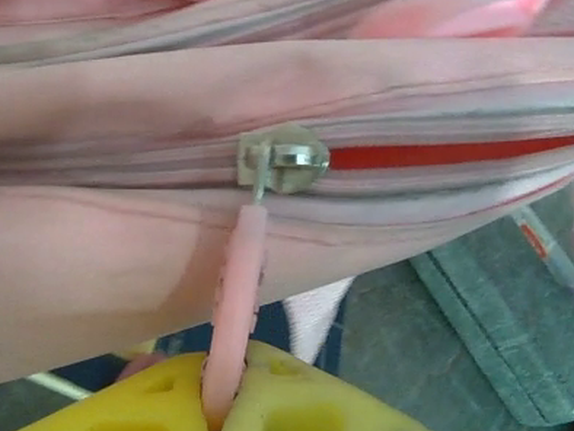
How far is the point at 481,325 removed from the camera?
0.318 m

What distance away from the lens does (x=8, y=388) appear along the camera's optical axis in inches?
7.62

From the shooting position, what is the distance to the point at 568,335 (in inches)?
13.20

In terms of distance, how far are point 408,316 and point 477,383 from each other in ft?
0.169

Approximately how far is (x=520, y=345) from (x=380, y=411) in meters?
0.264

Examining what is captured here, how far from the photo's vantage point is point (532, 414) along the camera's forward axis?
320 millimetres

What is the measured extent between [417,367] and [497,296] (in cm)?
5.5

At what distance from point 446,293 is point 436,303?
1.4cm

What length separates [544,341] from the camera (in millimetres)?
317

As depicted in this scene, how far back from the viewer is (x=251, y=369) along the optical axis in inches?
3.30

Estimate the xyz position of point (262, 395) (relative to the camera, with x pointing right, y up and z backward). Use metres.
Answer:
(-0.003, -0.023, -0.076)

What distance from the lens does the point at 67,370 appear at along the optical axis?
19.7 centimetres

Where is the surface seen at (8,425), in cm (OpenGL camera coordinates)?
(-9.4, -7.1, -18.9)

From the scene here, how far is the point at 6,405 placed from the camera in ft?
0.625

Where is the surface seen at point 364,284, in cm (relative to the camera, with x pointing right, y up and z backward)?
(4.0, -3.5, -31.0)

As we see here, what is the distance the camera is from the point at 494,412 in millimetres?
324
